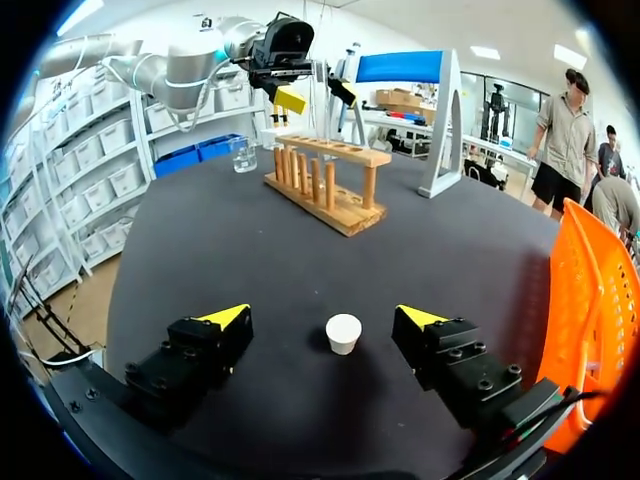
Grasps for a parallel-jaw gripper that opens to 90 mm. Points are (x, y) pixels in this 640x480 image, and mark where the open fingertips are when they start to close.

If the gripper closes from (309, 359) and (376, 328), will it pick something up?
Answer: Yes

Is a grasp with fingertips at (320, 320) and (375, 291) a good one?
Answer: No

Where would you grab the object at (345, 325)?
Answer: [[312, 339], [374, 342]]

